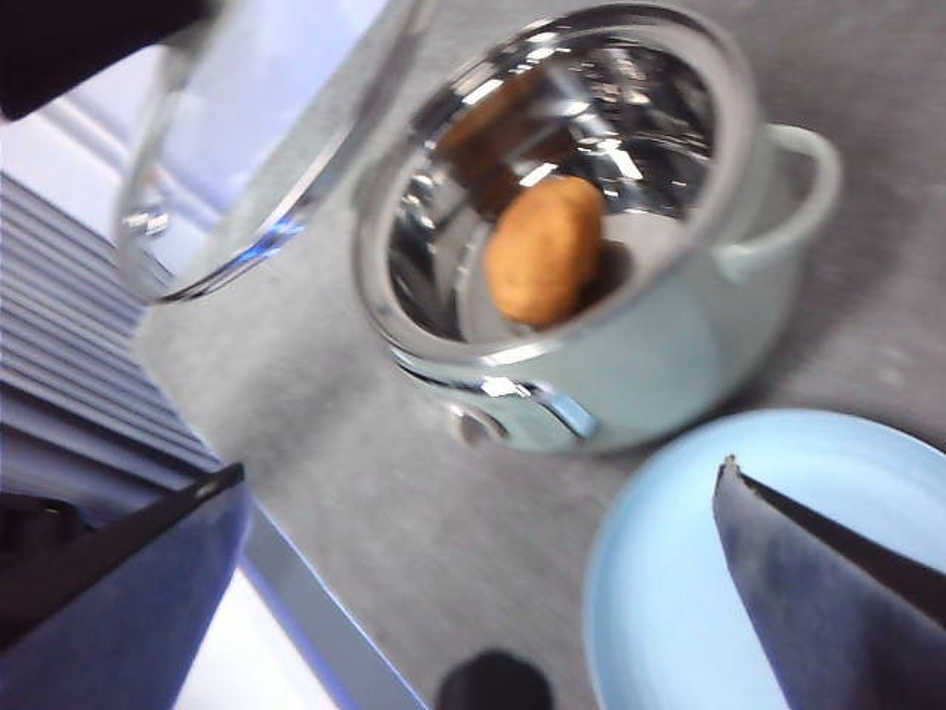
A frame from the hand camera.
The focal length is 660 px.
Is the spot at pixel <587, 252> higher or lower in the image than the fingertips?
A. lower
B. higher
B
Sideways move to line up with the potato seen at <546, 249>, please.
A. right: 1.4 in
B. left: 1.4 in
A
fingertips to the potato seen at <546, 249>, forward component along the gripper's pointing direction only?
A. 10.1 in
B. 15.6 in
A
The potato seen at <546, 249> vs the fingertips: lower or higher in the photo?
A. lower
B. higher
B
